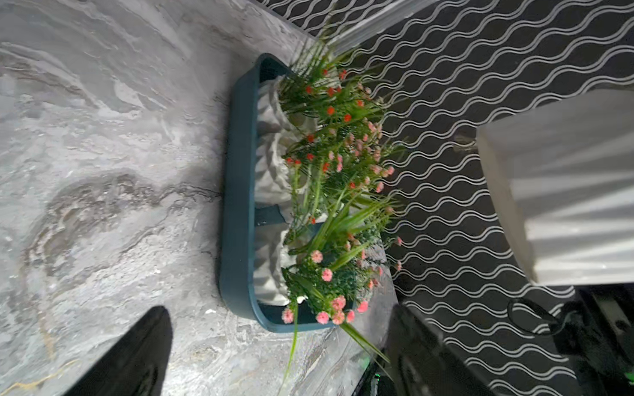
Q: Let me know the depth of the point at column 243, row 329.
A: It's roughly 0.374 m from the lens.
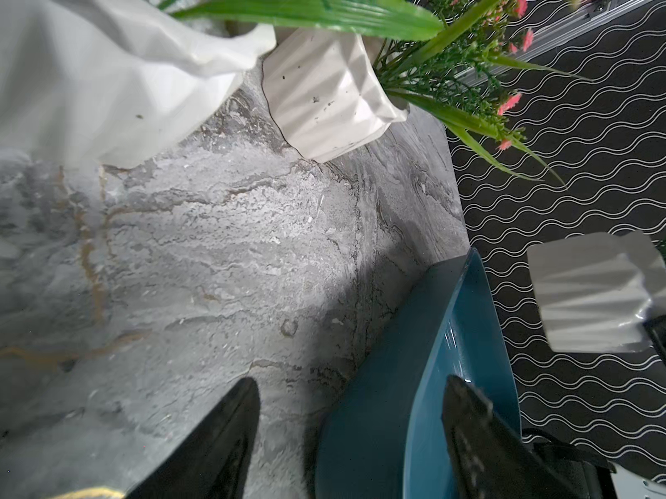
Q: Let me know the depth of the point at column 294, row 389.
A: It's roughly 0.181 m from the lens.
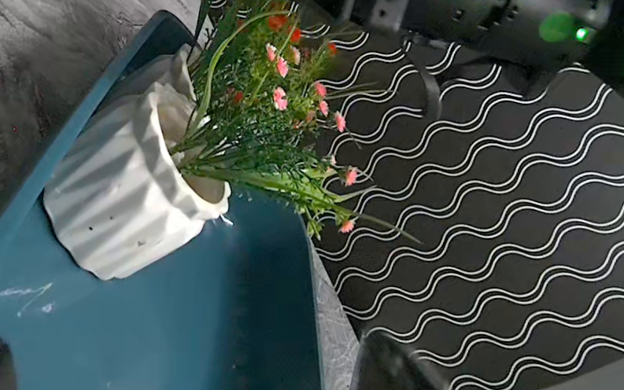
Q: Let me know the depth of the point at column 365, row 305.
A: It's roughly 0.834 m from the lens.
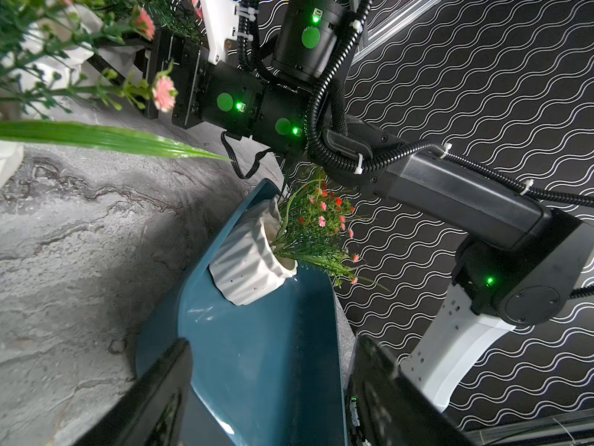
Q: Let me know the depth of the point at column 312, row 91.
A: It's roughly 0.221 m from the lens.
